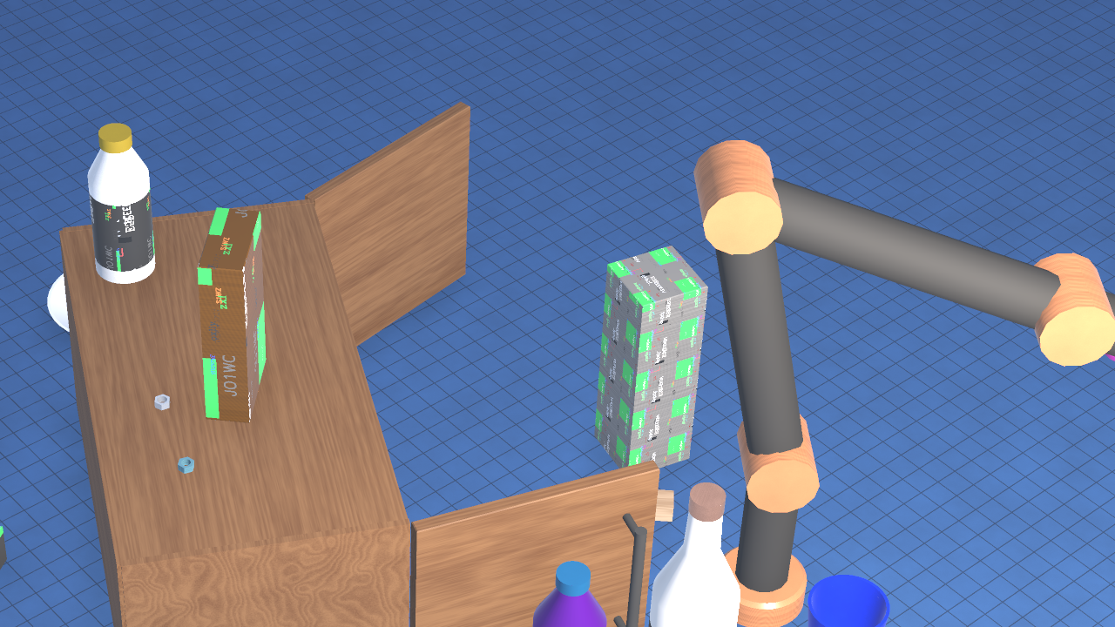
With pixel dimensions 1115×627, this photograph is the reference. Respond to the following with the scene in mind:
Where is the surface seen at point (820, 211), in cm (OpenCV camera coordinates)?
(21.8, -8.5, 208.9)

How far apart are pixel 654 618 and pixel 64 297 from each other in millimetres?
855

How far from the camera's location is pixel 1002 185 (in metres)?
2.95

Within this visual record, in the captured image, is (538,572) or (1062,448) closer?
(538,572)

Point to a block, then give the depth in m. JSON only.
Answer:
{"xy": [665, 505], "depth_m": 2.481}

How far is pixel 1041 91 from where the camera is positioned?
3107 millimetres

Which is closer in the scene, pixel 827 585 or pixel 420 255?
pixel 827 585

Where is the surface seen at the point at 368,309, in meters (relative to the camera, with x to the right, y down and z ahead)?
(-0.199, -0.004, 2.657)

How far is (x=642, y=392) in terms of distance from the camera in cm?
246.8

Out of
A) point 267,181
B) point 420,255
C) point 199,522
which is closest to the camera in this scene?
point 199,522

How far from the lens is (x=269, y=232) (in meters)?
2.45

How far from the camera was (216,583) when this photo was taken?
2136 millimetres

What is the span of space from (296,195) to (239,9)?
0.40 metres

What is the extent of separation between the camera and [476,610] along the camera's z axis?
88.07 inches

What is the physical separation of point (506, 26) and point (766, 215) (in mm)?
1151

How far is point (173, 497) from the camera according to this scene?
7.091 feet

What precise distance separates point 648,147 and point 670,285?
0.58 metres

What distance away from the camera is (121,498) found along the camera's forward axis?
215.8 cm
